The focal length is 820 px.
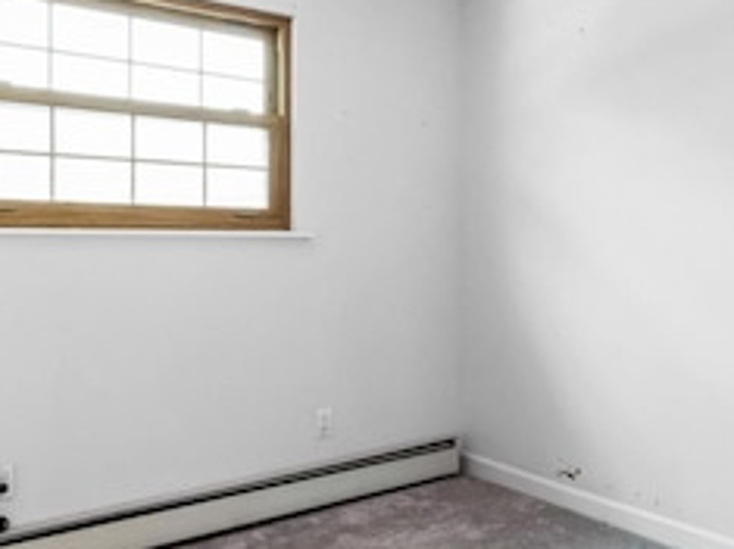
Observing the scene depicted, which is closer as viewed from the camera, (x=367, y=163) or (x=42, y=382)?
(x=42, y=382)

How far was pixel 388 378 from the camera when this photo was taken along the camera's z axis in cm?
401

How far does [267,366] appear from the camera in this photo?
3.71 meters

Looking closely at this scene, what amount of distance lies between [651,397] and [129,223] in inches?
84.4

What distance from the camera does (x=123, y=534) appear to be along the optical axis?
3.40m

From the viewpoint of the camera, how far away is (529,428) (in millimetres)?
3767

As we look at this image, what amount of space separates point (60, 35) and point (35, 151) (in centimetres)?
45

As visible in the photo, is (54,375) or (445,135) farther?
(445,135)

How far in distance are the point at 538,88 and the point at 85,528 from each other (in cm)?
251

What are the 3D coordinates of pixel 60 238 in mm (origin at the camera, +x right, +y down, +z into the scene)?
(-1054, -139, 3314)

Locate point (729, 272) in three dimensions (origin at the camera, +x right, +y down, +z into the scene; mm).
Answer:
(1302, -5, 2743)

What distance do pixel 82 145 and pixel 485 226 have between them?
1748 mm

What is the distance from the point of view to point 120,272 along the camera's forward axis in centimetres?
342

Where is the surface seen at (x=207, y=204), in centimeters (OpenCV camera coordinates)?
(-61, -30, 368)

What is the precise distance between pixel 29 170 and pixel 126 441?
1072mm

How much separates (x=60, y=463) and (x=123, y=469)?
218mm

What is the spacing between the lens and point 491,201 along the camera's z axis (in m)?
3.95

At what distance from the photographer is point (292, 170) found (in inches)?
148

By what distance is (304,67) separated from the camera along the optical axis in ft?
12.3

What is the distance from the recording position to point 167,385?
3.51 meters

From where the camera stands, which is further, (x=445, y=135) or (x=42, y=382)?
(x=445, y=135)
